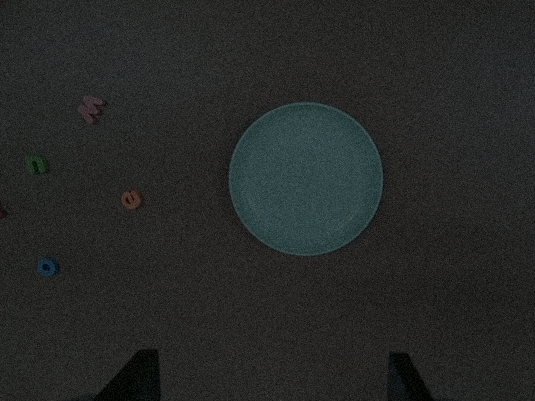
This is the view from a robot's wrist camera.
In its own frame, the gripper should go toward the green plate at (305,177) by 1.8 centimeters right and 7.3 centimeters up.
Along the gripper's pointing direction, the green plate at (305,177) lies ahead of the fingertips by 36.8 centimeters.
